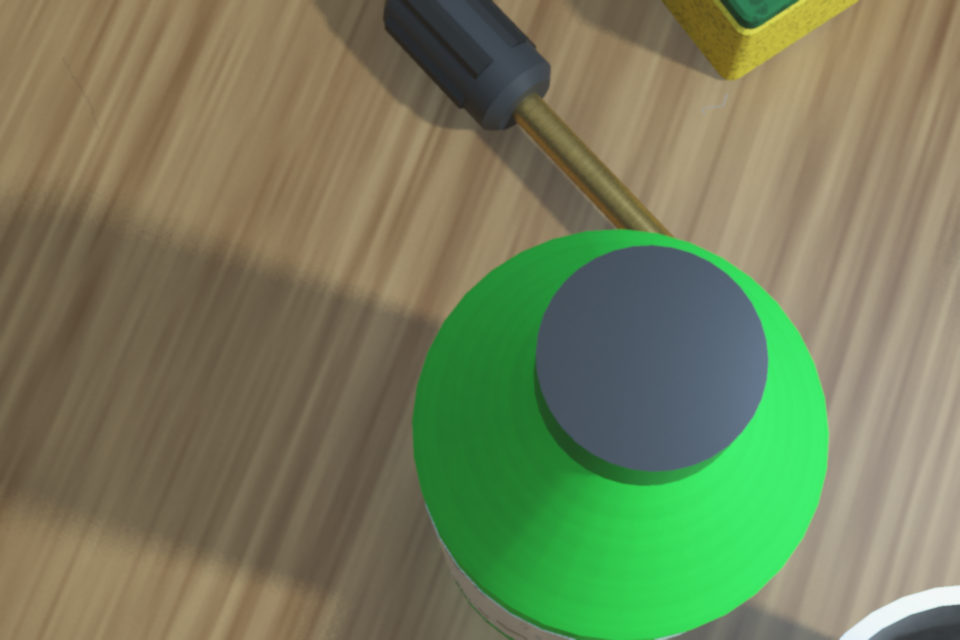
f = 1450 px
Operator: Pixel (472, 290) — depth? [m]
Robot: 0.242 meters
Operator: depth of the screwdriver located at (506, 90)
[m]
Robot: 0.352 meters
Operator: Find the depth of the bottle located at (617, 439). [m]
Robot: 0.185 meters
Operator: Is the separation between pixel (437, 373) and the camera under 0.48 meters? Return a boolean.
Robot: true
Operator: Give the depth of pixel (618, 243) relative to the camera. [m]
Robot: 0.236 meters
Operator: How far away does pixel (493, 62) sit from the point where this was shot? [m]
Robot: 0.353 meters
